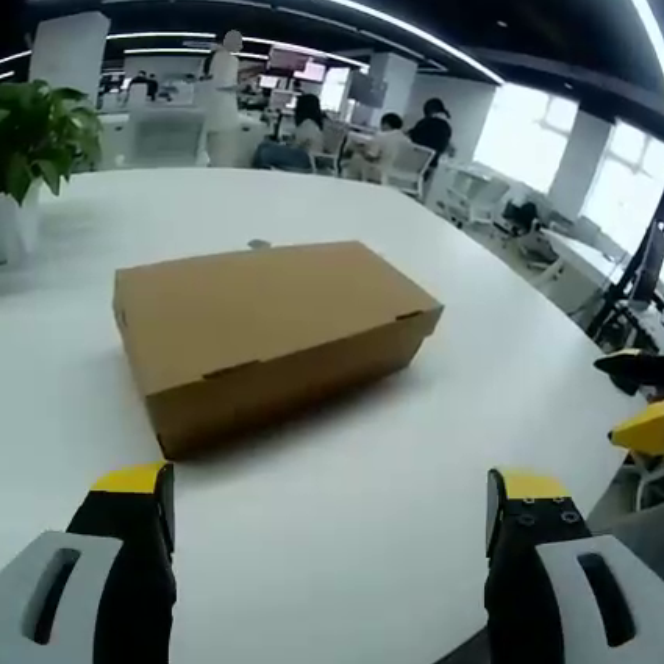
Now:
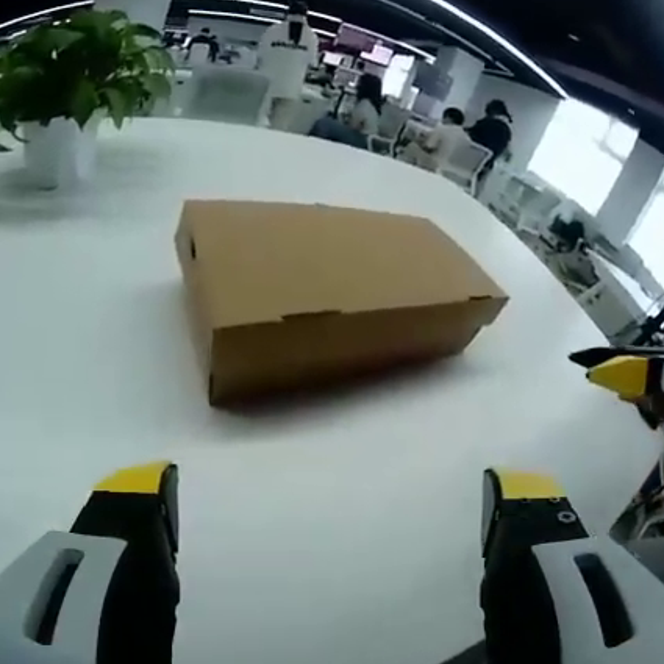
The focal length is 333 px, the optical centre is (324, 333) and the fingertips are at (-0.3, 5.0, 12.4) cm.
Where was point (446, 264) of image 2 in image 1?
[378, 285]
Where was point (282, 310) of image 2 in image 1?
[205, 368]
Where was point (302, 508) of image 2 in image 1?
[261, 543]
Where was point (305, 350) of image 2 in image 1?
[238, 398]
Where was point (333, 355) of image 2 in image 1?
[268, 397]
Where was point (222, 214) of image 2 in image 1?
[150, 279]
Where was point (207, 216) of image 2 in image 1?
[135, 284]
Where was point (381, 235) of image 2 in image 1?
[307, 269]
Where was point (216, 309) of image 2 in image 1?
[146, 377]
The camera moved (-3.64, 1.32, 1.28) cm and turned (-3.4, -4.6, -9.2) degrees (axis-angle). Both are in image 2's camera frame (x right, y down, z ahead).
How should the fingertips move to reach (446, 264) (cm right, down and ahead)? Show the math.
Match in image 1: (378, 285)
Lens distortion: too large to triangulate
Depth ~ 31.1 cm
Right of the camera ~ 12.1 cm
Down from the camera ~ -6.8 cm
Offset = (right, down, depth) - fingertips = (12.1, -6.8, 31.1) - (-0.3, 5.0, 12.4) = (12.4, -11.8, 18.7) cm
Is that point where the fingertips would close? no
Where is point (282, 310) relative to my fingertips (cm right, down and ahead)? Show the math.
Match in image 1: (205, 368)
Lens distortion: too large to triangulate
Depth ~ 19.5 cm
Right of the camera = (x - centre x) * depth / focal length = (282 - 324) * 19.5 / 333 = -2.5 cm
Down from the camera = (y - centre y) * depth / focal length = (310 - 333) * 19.5 / 333 = -1.3 cm
Offset = (right, down, depth) - fingertips = (-2.5, -1.3, 19.5) - (-0.3, 5.0, 12.4) = (-2.2, -6.3, 7.1) cm
Is that point where the fingertips would close? no
